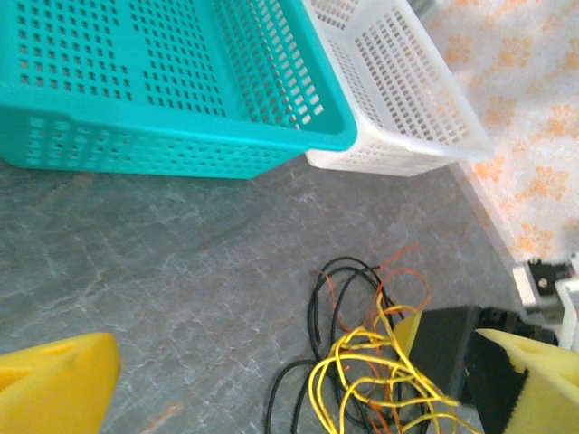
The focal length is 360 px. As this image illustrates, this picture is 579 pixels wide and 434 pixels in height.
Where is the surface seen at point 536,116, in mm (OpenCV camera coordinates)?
(401, -162, 563)

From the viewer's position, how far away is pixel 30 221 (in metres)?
0.221

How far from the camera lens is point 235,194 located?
1.055 ft

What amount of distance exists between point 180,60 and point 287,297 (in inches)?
10.12

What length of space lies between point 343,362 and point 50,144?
0.875 ft

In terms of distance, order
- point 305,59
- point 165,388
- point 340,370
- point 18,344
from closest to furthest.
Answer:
point 18,344 → point 165,388 → point 340,370 → point 305,59

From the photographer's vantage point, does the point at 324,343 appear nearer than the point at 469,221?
Yes

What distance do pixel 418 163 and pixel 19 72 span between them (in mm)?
390

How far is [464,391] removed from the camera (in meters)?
0.201

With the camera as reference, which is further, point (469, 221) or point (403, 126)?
point (469, 221)

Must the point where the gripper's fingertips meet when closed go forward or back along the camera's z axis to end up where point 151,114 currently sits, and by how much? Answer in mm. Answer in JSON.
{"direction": "forward", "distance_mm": 83}

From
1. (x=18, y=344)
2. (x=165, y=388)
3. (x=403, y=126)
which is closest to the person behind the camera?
(x=18, y=344)

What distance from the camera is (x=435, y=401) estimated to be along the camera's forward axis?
338 mm

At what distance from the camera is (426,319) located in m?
0.239

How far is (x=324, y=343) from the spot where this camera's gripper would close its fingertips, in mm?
221

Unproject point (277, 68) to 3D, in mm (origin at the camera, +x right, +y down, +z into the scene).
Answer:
(-7, -141, 334)

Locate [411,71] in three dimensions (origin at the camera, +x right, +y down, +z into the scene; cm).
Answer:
(18.6, -21.5, 52.1)

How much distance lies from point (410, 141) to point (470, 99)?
411 mm

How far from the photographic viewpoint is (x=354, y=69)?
1.855ft

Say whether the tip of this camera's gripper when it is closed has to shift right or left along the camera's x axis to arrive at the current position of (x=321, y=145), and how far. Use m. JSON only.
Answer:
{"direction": "right", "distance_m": 0.024}

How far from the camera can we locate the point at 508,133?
594 millimetres

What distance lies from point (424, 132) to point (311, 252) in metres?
0.280

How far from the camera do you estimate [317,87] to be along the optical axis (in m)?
0.299

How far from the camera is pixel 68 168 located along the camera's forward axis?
0.786 ft

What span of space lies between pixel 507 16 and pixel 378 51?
0.230 metres

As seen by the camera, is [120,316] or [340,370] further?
[340,370]

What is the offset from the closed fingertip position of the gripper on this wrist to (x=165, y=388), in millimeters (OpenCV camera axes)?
(-76, 71, 126)
